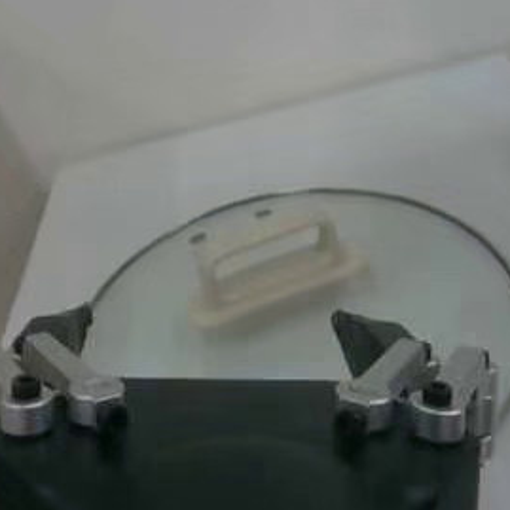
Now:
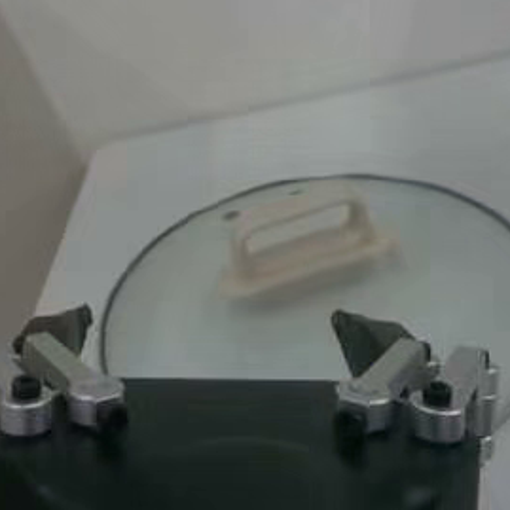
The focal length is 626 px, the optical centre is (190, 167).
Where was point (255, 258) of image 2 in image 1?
[223, 285]
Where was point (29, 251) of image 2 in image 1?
out of view
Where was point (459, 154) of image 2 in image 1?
[424, 163]
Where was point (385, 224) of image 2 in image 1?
[355, 240]
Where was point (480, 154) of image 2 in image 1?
[445, 162]
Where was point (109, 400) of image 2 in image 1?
on the gripper
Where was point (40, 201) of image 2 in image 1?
[2, 228]
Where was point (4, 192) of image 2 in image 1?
out of view
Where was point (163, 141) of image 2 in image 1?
[126, 160]
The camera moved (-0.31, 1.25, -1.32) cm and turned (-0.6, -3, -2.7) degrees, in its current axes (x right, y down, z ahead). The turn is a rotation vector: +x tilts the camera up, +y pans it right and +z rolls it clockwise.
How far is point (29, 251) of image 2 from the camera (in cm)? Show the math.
Match in image 1: out of view, so can't triangulate
Depth by eye ≈ 78.3 cm
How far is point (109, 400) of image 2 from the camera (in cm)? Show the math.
Match in image 1: it moves with the camera, so can't triangulate
Depth by eye ≈ 14.2 cm
